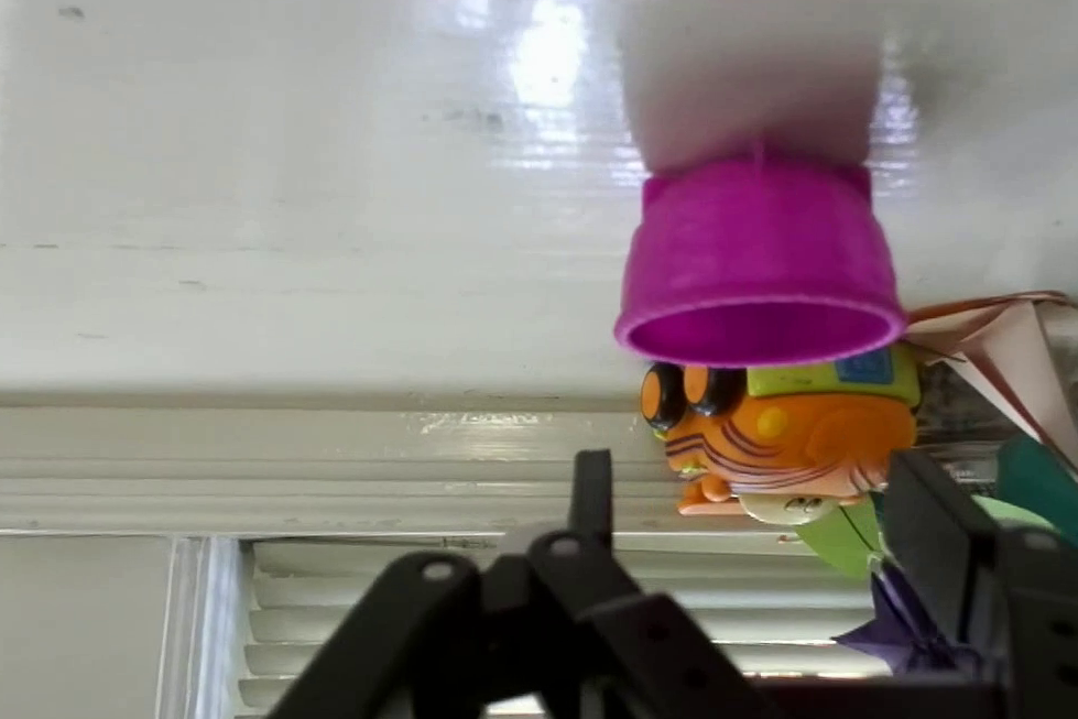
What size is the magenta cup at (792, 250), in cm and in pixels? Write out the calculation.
Actual span ≈ 5.0 cm
Opposite edges: (626, 265), (886, 243)
Span in the image = √((886 − 626)² + (265 − 243)²) = 261 px
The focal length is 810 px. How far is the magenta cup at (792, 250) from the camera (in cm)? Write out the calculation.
Depth = focal length × actual span / span in the image = 810 × 5.0 / 261 = 15.5 cm
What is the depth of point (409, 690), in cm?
9.3
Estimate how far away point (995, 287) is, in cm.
24.6
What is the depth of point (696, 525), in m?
0.435
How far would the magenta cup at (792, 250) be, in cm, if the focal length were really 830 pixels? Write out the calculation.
Depth = focal length × actual span / span in the image = 830 × 5.0 / 261 = 15.9 cm
